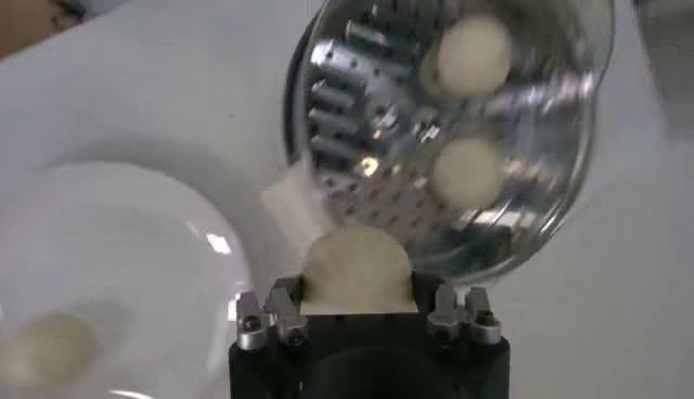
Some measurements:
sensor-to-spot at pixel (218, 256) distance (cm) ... 45.1
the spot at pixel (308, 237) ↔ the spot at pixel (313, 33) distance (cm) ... 16.0
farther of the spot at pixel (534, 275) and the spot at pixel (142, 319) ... spot at pixel (534, 275)
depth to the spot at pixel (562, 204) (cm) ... 35.8
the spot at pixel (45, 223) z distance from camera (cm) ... 39.7
